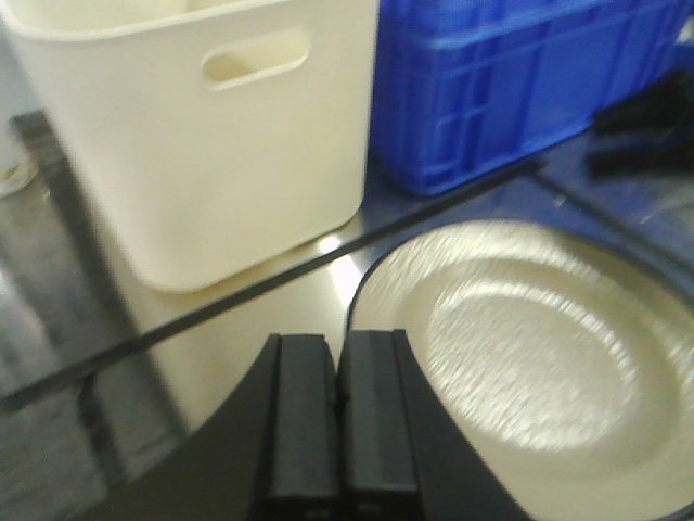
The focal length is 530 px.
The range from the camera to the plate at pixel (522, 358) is 346 millimeters.
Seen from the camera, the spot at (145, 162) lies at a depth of 339 millimeters.
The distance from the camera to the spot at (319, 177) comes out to 438 millimeters.
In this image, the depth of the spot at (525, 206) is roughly 532 millimeters.
